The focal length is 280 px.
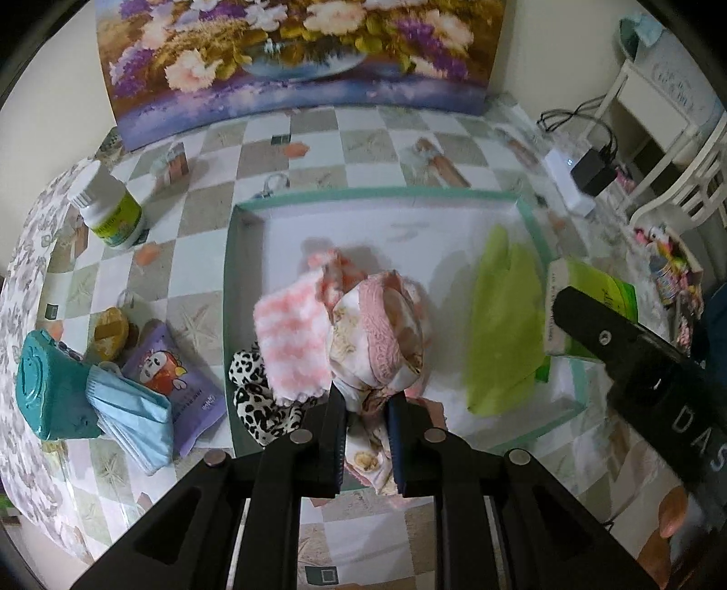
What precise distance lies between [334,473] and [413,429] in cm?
2.9

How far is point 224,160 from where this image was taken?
0.874 feet

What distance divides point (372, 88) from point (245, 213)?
0.27m

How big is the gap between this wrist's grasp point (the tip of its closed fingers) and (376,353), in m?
0.05

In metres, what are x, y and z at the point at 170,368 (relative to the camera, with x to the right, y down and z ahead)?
(-0.150, 0.044, 0.177)

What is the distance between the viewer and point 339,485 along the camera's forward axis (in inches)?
2.58

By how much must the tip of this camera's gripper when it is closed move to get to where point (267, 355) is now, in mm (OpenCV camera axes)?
(-57, -9, 28)

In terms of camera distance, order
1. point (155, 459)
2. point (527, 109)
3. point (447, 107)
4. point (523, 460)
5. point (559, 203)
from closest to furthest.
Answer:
point (523, 460) → point (155, 459) → point (559, 203) → point (447, 107) → point (527, 109)

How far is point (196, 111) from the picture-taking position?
0.879ft

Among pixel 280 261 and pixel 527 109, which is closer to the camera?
pixel 280 261

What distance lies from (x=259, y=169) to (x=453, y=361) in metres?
0.28

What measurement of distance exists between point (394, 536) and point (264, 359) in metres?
0.17

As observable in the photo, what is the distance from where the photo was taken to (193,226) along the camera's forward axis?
23.6cm

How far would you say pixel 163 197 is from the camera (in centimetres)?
24.6

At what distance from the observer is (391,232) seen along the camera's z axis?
0.24 metres

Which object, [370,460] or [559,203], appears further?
[559,203]

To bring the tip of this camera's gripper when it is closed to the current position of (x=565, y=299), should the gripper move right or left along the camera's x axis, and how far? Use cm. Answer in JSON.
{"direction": "right", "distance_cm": 8.7}

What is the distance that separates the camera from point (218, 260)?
0.23 metres

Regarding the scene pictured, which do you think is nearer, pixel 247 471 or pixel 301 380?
pixel 247 471

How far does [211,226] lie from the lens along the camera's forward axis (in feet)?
0.78

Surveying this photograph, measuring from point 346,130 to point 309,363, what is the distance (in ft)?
0.94

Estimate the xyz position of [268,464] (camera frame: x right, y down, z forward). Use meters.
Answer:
(-0.025, 0.040, 0.063)

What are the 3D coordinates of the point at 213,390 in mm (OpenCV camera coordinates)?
(-113, 60, 185)

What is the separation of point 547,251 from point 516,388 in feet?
0.46

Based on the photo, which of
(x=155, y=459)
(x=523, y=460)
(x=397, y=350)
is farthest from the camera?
(x=155, y=459)

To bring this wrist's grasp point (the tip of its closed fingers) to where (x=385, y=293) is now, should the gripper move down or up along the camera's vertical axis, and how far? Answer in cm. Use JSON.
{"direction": "up", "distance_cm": 4.1}

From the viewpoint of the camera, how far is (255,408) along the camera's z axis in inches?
5.70
